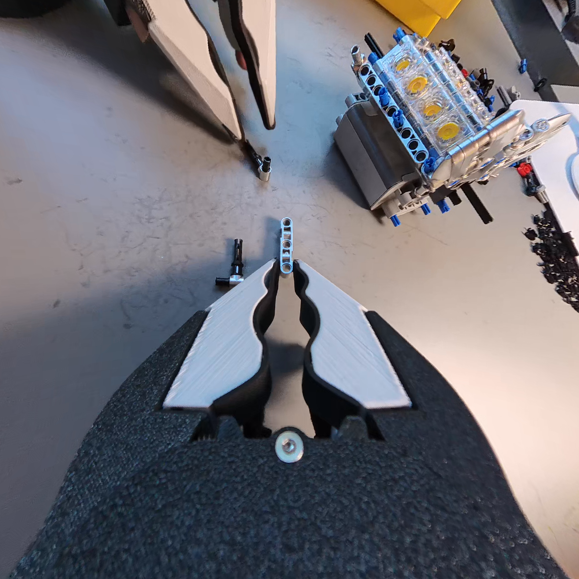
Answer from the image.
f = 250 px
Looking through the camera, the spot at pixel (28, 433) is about 11.0 cm away.
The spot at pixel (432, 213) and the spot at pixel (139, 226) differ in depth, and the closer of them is the spot at pixel (139, 226).
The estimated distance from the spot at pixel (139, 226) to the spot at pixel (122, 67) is 11.7 cm.
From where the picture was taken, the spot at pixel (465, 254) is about 20.1 cm away.
